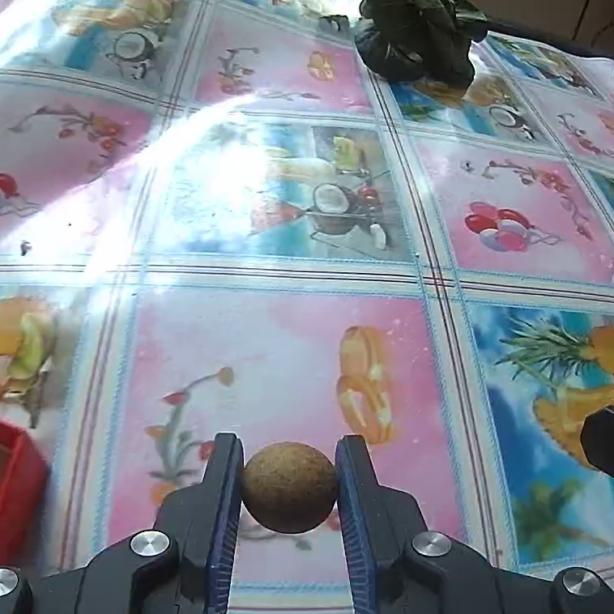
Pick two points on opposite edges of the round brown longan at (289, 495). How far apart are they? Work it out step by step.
Real size ≈ 2.2 cm
Endpoints: (289, 441), (289, 535)
Apparent size = 535 - 441 = 94 px
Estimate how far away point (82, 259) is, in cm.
22.6
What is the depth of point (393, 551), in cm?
7.8
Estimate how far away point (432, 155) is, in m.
0.301
